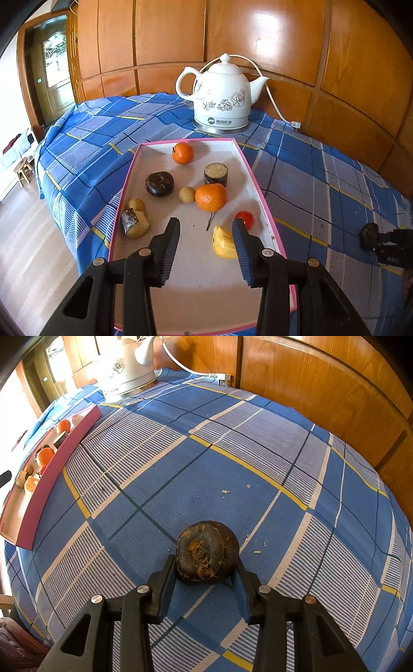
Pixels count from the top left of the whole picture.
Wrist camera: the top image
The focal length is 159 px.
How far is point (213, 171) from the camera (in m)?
0.234
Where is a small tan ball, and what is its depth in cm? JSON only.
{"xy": [187, 194], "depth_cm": 21.5}
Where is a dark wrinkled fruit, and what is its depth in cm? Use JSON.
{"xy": [159, 183], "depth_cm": 21.5}
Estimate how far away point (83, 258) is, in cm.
15.0
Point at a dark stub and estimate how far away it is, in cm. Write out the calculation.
Pixel: (216, 174)
Edge pixels: (203, 171), (227, 175)
Size in the image = √((227 - 203)² + (175 - 171)²) = 24 px
Physical size ≈ 3.6 cm
Depth = focal length × physical size / size in the image = 159 × 3.6 / 24 = 23.8 cm
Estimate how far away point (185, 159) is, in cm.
26.6
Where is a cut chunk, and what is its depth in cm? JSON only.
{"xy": [134, 224], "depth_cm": 15.9}
